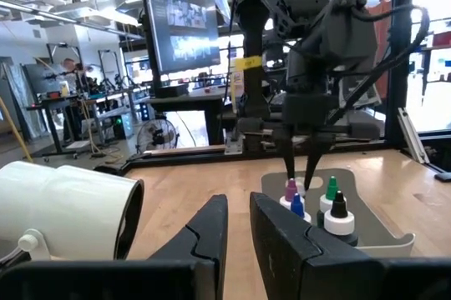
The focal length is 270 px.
sideways and vertical correction to aim the gripper at the black-tipped bottle at (339, 220)?
Options: 11.8 centimetres left, 10.0 centimetres up | 11.8 centimetres left, 10.0 centimetres down | 11.8 centimetres right, 10.0 centimetres down | 11.8 centimetres right, 10.0 centimetres up
Answer: 11.8 centimetres right, 10.0 centimetres down
Distance from the jaw tips to the black-tipped bottle at (339, 220) along the approach axis?
Options: 19.5 centimetres | 13.4 centimetres
Answer: 13.4 centimetres
In the image, to point at the grey tray at (389, 248), up or down for the end effector?
Options: up | down
Answer: down
Should the end effector go left or right so it's aligned with the large white cylinder at (72, 202)?
Options: right | left
Answer: left
If you want to line up with the grey tray at (389, 248), is it a left or a right move?
Options: right | left
Answer: right
How big a vertical shift, in the end effector's frame, aims the gripper at the large white cylinder at (72, 202)?
Options: 8.9 centimetres down | 8.9 centimetres up
Answer: 8.9 centimetres down
